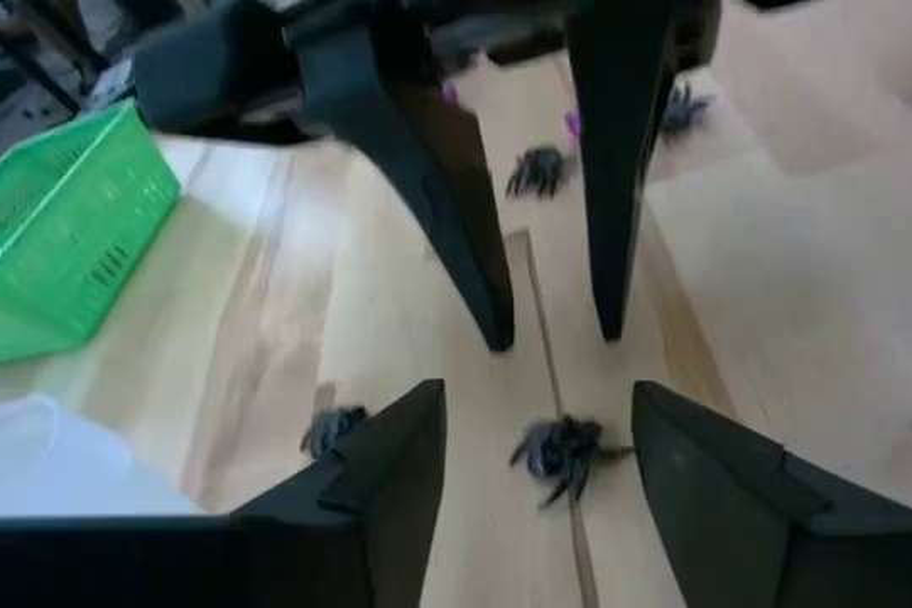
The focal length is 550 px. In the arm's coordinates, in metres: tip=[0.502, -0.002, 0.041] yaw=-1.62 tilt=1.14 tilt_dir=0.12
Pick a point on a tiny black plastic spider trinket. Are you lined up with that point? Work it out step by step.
Tiny black plastic spider trinket: pixel (541, 162)
Where the gripper would land if it went straight down: (592, 491)
Error right in the picture: about 0.000 m
Error up in the picture: about 0.137 m
Picture right, in the arm's axes = (cos(yaw), sin(yaw)) = (cos(-1.62), sin(-1.62)) = (-0.049, -0.999)
Picture up, in the arm's axes = (-sin(yaw), cos(yaw)) = (0.999, -0.049)
Move = error right * picture right + error up * picture up = 0.000 * (-0.049, -0.999) + 0.137 * (0.999, -0.049) = (0.137, -0.007) m
Target = tip + move = (0.502, -0.002) + (0.137, -0.007) = (0.639, -0.009) m
Distance to move = sqrt(0.137^2 + (-0.007)^2) = 0.137 m
Lined up (within 0.02 m)? 0.137 >= 0.02, so no
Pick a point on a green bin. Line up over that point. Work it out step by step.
Green bin: pixel (53, 225)
Where the gripper would land if it went straight down: (592, 491)
Error right in the picture: about -0.232 m
Error up in the picture: about 0.149 m
Picture right, in the arm's axes = (cos(yaw), sin(yaw)) = (cos(-1.62), sin(-1.62)) = (-0.049, -0.999)
Picture up, in the arm's axes = (-sin(yaw), cos(yaw)) = (0.999, -0.049)
Move = error right * picture right + error up * picture up = -0.232 * (-0.049, -0.999) + 0.149 * (0.999, -0.049) = (0.160, 0.224) m
Target = tip + move = (0.502, -0.002) + (0.160, 0.224) = (0.662, 0.222) m
Distance to move = sqrt(0.160^2 + 0.224^2) = 0.275 m
Lined up already (within 0.02 m)? 0.275 >= 0.02, so no
